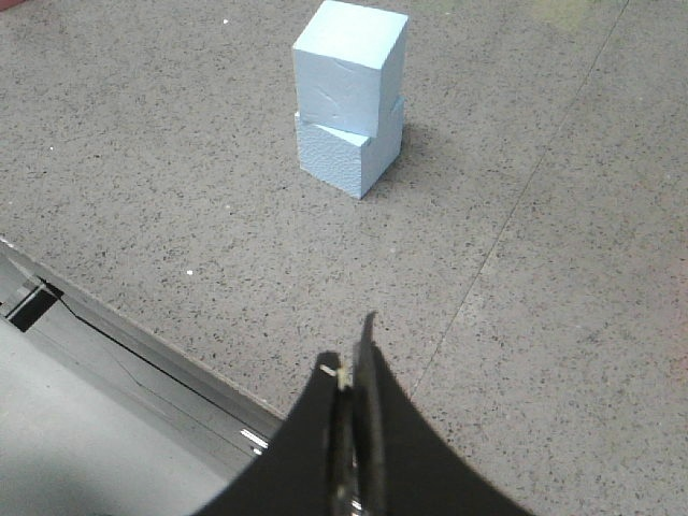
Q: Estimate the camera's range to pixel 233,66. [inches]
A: Pixel 233,66 lies at roughly 20.1 in from the camera.
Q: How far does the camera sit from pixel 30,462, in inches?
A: Seen from the camera, pixel 30,462 lies at a depth of 45.6 in.
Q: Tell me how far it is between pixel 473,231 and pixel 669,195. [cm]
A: Measured point to point, pixel 473,231 and pixel 669,195 are 16.1 cm apart.
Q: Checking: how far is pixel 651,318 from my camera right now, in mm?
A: The estimated depth of pixel 651,318 from the camera is 359 mm.
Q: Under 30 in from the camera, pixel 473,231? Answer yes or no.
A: yes
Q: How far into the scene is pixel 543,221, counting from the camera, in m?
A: Pixel 543,221 lies at roughly 0.405 m from the camera.
